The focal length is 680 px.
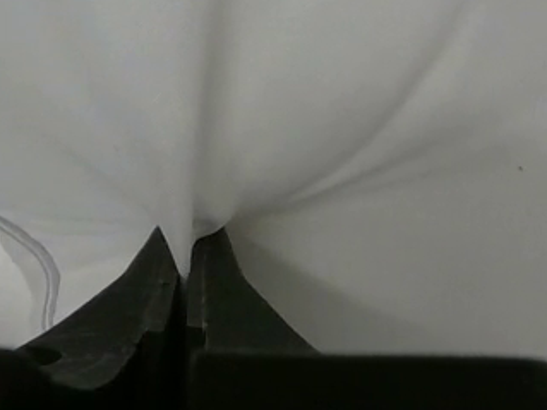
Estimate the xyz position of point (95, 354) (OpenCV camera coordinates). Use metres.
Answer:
(-0.020, 0.016, 0.075)

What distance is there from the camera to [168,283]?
102 mm

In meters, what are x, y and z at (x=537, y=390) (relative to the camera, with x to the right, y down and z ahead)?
(0.012, 0.009, 0.034)

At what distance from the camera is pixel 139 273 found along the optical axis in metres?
0.106

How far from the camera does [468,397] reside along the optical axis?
33 mm

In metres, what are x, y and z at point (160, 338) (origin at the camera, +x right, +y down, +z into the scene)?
(-0.014, 0.016, 0.083)

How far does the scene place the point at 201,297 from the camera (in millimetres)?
97

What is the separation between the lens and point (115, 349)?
0.077 metres

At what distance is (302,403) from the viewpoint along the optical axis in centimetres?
3.2

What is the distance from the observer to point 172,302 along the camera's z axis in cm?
9.6

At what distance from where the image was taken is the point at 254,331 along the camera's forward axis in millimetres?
85

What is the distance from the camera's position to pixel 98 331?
3.28 inches
